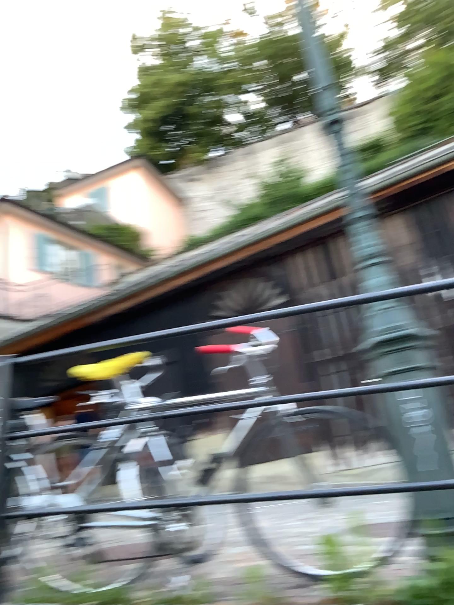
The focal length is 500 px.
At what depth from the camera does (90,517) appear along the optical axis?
83.0 inches

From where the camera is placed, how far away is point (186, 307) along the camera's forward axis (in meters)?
2.09

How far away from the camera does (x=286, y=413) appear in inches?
74.6

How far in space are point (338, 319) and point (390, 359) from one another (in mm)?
236

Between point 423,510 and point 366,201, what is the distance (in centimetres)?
119

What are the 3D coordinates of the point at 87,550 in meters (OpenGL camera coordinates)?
(-0.79, -1.46, -2.88)

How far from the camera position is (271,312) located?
6.08 ft

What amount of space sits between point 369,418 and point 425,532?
0.40 metres

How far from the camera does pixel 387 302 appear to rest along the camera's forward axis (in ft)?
6.16

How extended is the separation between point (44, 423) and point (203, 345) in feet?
2.39

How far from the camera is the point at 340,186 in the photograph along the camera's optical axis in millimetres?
2197

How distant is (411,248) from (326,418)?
28.2 inches

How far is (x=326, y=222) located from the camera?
86.5 inches

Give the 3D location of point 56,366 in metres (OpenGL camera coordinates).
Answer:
(-0.70, -0.29, -2.08)

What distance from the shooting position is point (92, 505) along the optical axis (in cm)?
205

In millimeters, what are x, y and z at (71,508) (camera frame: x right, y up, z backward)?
(-652, -892, -2119)

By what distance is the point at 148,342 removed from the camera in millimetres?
1944
